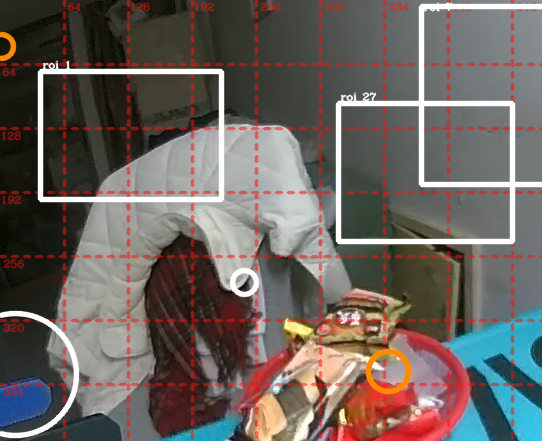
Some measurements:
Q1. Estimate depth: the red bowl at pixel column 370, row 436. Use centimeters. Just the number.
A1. 28.2

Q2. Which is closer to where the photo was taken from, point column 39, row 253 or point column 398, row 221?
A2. point column 398, row 221

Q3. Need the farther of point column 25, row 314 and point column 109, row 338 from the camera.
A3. point column 25, row 314

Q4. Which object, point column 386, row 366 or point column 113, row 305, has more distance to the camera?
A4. point column 113, row 305

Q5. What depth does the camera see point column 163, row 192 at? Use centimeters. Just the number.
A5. 88.7

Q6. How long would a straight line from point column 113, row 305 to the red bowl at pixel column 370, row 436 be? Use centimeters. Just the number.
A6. 71.3

